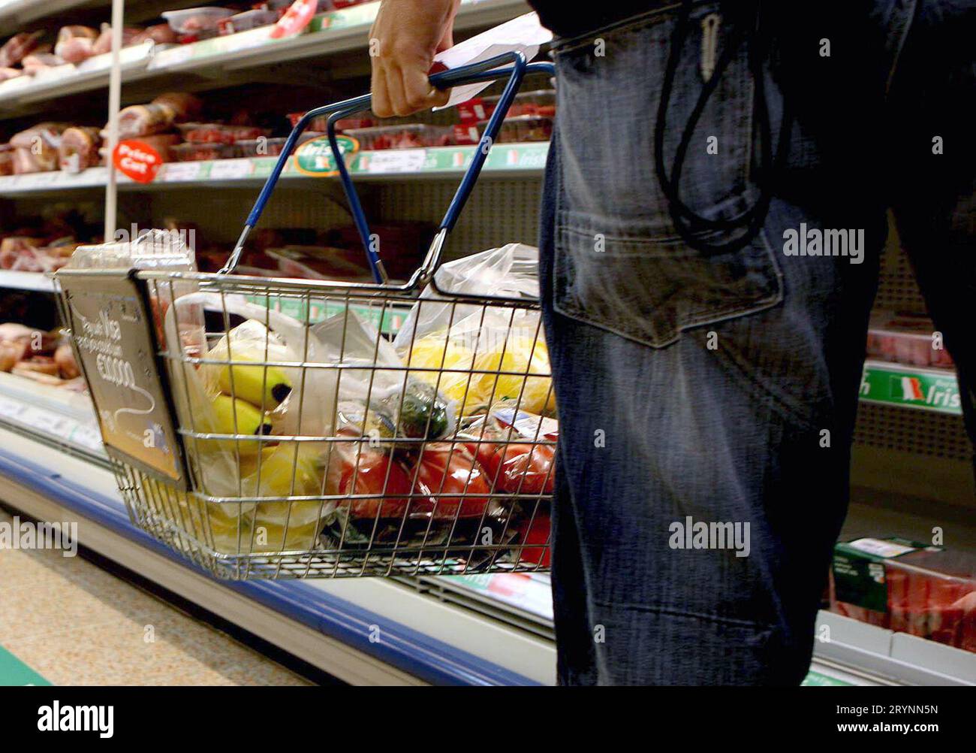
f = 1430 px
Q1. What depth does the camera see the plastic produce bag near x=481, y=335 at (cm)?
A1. 133.0 cm

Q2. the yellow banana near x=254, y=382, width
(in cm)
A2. 3.6 cm

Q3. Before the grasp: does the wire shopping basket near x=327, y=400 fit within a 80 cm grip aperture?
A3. yes

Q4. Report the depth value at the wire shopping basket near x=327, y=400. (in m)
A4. 1.155 m

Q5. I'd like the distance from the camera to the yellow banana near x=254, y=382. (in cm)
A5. 115.5 cm

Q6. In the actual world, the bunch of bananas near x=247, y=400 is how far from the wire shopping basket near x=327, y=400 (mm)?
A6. 66 mm

